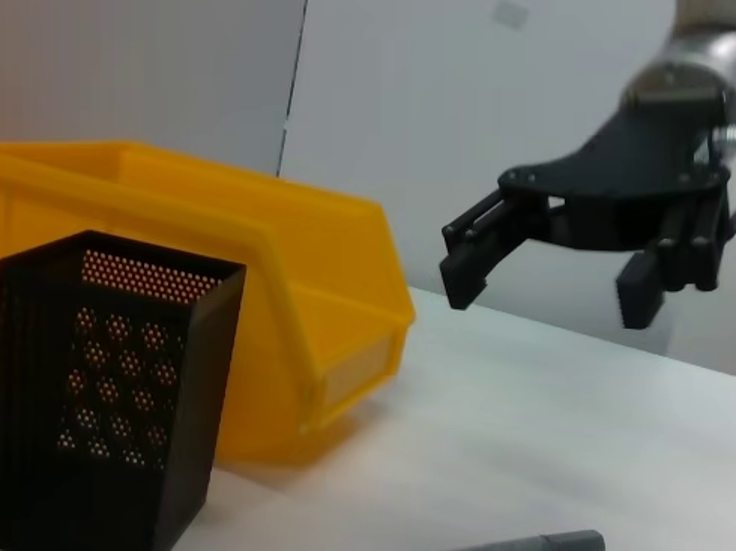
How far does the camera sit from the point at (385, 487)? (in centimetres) roughly 46.1 centimetres
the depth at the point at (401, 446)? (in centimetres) roughly 51.2 centimetres
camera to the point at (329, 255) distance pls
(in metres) roughly 0.549 metres
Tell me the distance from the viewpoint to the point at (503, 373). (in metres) roughly 0.676 metres
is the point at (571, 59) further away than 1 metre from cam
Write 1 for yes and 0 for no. 0
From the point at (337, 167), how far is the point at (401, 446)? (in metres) roughly 0.465 metres
